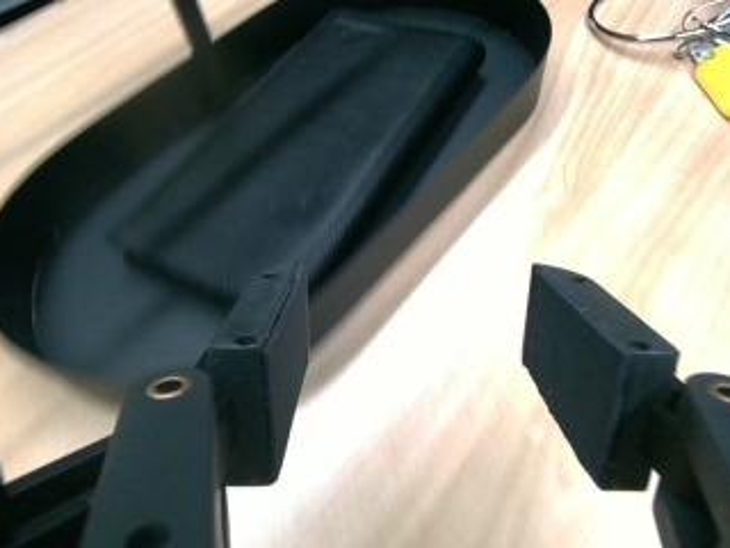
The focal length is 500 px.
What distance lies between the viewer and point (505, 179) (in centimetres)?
22.8

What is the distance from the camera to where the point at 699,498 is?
6.2cm

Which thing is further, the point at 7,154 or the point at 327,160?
the point at 7,154

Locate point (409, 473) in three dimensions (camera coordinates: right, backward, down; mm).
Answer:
(14, -159, 64)

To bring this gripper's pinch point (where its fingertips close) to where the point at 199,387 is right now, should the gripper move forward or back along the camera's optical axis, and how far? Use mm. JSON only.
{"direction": "back", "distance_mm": 45}

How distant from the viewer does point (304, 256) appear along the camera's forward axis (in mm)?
191

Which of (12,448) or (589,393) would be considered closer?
(589,393)

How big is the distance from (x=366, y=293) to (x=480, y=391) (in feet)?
0.19

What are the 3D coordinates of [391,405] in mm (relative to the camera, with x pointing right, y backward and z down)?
(9, -173, 46)

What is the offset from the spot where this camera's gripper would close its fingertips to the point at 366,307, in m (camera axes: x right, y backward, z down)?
(-0.010, -0.083, 0.005)

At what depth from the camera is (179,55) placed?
0.32 m

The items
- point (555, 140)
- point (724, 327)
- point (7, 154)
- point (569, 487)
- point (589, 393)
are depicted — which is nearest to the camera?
point (589, 393)

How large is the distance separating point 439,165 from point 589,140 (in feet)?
0.24

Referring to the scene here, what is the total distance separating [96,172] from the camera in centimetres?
24.1

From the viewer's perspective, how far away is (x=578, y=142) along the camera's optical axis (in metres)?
0.24

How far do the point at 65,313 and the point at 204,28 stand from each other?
0.15 meters

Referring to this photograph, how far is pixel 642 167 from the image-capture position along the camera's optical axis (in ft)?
0.73

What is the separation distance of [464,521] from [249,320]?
108 mm

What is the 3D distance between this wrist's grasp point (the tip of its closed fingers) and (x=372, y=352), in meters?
0.07

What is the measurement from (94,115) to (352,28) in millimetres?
160

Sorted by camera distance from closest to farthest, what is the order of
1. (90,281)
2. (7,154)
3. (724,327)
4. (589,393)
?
(589,393) → (724,327) → (90,281) → (7,154)

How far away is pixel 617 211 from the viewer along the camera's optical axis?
8.30 inches

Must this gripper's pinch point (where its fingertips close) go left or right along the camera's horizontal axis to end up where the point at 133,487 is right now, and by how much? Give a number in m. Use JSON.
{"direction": "left", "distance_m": 0.035}

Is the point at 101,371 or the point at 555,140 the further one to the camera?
the point at 555,140

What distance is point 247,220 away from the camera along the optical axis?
20.5cm

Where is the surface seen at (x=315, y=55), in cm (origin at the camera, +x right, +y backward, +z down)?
(-2.6, -26.6, -11.7)

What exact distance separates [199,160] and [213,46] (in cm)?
6.5
